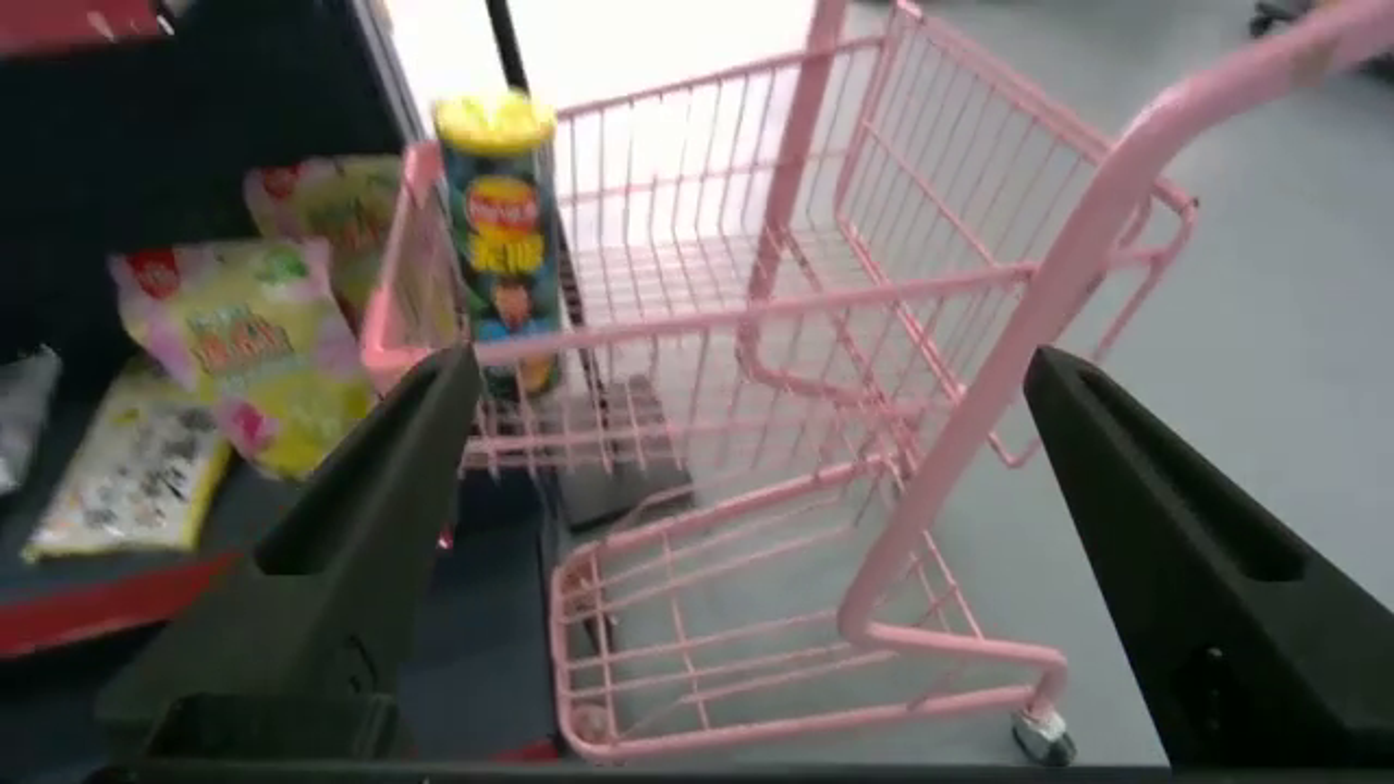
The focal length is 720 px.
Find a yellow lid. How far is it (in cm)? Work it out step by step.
Location: (491, 127)
Endpoints: (437, 129), (554, 119)
Size in pixels = √((554 - 437)² + (129 - 119)²) = 117 px
True size ≈ 6.5 cm
Distance = focal length × true size / size in pixels = 720 × 6.5 / 117 = 40.0 cm
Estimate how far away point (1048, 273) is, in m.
0.373
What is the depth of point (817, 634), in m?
1.019
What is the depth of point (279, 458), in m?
0.602
